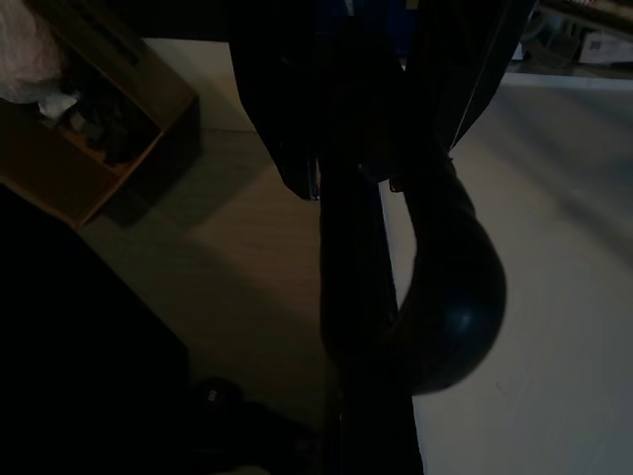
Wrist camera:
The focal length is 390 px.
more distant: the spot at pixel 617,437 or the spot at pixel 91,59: the spot at pixel 91,59
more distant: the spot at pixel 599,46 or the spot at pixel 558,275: the spot at pixel 599,46
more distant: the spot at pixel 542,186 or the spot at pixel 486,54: the spot at pixel 542,186
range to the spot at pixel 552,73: 588 mm
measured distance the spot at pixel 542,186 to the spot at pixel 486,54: 341 mm
